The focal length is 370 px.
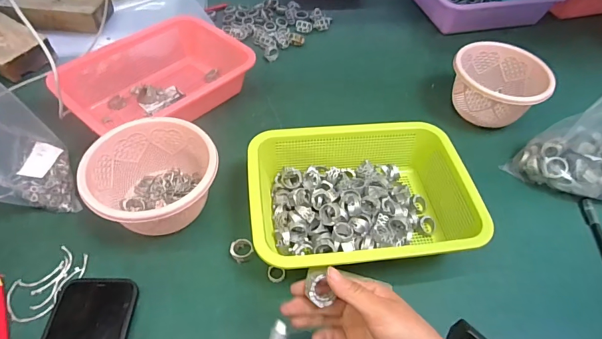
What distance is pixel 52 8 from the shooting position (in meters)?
0.689

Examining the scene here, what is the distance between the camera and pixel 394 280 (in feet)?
1.474

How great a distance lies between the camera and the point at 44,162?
0.490 m

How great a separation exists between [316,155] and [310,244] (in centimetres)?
13.1

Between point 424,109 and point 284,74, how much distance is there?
0.254 metres

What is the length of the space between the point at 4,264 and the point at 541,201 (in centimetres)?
69.7

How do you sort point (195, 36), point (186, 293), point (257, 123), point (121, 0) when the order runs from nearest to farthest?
point (186, 293) → point (257, 123) → point (195, 36) → point (121, 0)

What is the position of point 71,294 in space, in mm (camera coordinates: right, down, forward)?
(-247, 134, 399)

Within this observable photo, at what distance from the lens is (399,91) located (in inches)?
26.18

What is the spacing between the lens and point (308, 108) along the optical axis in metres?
0.635

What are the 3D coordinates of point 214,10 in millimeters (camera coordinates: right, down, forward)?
(-180, -331, 775)

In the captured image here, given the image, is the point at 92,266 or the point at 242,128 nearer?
the point at 92,266

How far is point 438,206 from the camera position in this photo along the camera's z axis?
486mm

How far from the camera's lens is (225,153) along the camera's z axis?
51.8cm

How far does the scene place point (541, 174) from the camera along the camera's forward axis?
0.520m

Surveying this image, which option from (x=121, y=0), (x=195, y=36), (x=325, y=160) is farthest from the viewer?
(x=121, y=0)

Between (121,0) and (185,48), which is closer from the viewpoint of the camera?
(185,48)

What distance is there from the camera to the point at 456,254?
44.9 centimetres

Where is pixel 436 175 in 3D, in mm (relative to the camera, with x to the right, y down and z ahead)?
(180, 7, 492)

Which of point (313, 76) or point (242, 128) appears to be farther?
point (313, 76)

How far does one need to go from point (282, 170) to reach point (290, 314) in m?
0.234

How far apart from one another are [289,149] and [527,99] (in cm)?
35.8

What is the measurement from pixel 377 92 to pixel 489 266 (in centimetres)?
34.3
